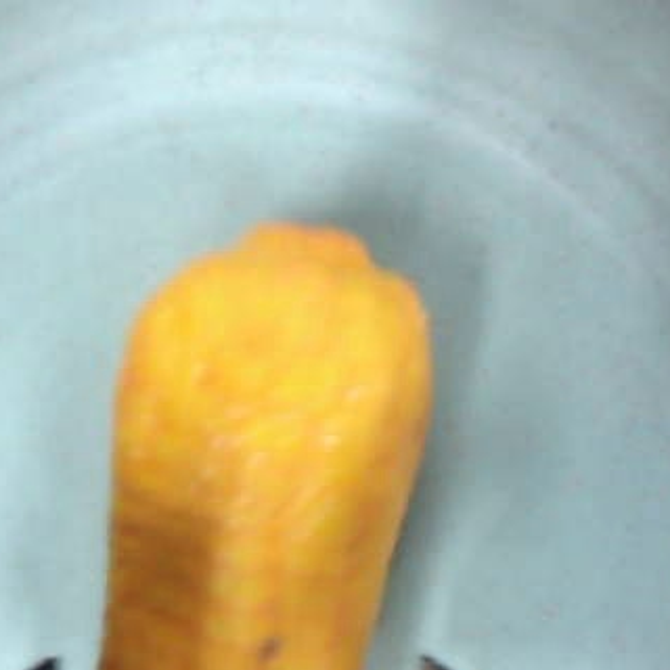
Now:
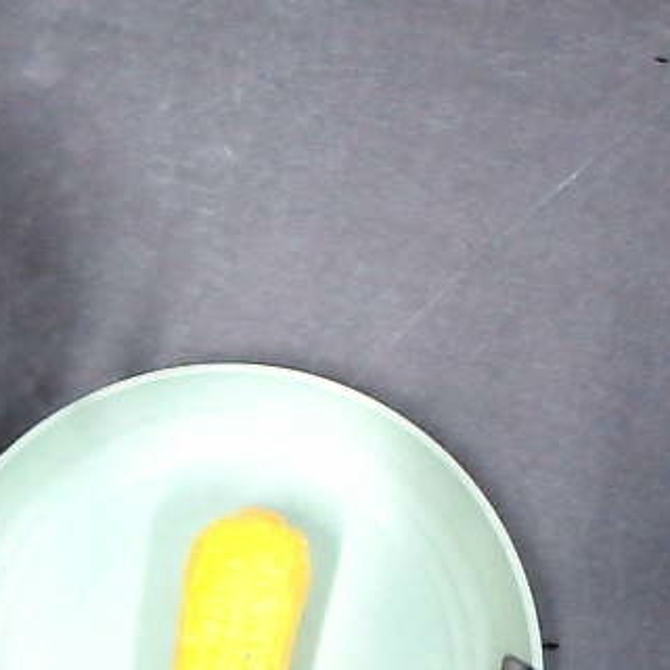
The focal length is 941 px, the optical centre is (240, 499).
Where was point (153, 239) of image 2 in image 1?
out of view
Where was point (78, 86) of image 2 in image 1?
out of view
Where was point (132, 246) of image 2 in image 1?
out of view
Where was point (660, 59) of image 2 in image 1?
out of view
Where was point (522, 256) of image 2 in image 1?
out of view
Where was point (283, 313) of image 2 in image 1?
out of view
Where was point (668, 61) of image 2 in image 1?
out of view
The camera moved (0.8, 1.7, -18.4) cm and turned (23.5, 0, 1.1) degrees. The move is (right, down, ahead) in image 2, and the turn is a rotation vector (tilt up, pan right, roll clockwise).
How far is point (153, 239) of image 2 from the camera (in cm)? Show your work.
Same point in image 1: out of view, so can't triangulate
Depth by eye ≈ 37.4 cm
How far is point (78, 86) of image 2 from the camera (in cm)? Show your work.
Same point in image 1: out of view, so can't triangulate
Depth by eye ≈ 40.1 cm
